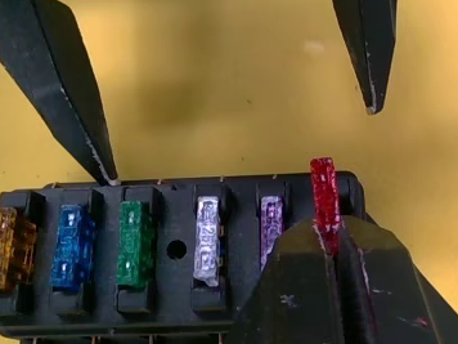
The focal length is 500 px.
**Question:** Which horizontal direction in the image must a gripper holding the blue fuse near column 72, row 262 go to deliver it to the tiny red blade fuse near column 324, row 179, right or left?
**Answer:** right

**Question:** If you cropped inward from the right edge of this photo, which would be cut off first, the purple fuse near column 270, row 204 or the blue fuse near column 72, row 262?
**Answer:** the purple fuse

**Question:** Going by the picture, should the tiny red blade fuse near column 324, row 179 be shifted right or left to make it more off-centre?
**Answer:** right

